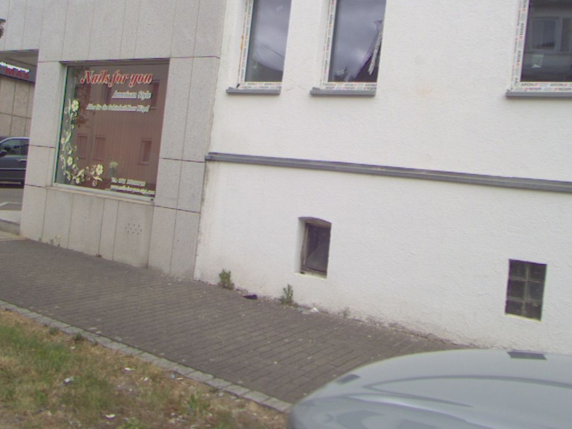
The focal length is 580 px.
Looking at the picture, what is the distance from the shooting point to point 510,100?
561cm

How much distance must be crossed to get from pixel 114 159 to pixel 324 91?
150 inches

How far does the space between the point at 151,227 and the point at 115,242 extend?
0.75m

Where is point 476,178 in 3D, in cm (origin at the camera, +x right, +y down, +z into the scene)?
(188, -34, 573)

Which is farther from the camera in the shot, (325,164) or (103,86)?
(103,86)

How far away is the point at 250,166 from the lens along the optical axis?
23.3ft

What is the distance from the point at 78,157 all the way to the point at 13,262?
2279 millimetres

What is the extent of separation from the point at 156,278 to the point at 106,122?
2.92m

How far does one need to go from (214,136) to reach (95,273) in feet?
7.46

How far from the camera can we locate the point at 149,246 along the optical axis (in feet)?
26.0

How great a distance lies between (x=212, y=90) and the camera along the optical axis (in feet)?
24.3

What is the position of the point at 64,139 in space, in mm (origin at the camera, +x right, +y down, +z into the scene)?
(-3547, -1163, 9304)

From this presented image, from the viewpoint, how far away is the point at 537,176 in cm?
545

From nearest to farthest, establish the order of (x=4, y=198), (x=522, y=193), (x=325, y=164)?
(x=522, y=193) → (x=325, y=164) → (x=4, y=198)

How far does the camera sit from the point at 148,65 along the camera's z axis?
27.1ft

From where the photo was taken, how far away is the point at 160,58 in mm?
7939

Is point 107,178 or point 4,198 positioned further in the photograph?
point 4,198

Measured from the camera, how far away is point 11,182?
19.4 meters

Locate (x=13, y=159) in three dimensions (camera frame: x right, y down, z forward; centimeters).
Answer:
(-906, -177, 1940)

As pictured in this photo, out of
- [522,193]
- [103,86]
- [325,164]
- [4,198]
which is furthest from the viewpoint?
[4,198]

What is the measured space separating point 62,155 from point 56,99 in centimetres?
86

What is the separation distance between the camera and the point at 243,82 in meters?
7.54
